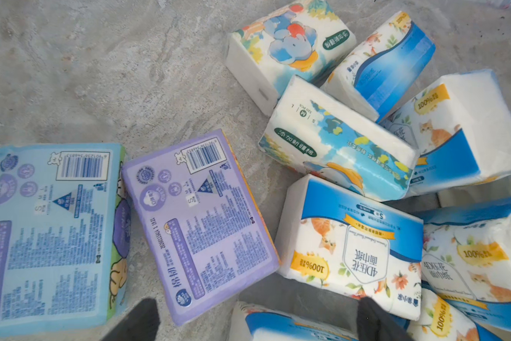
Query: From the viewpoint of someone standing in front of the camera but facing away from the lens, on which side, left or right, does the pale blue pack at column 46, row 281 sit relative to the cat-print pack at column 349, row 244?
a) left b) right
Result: a) left
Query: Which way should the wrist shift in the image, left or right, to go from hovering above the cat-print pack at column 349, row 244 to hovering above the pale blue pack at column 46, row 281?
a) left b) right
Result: a) left
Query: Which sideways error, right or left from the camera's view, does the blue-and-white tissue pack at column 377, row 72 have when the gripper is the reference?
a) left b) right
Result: b) right
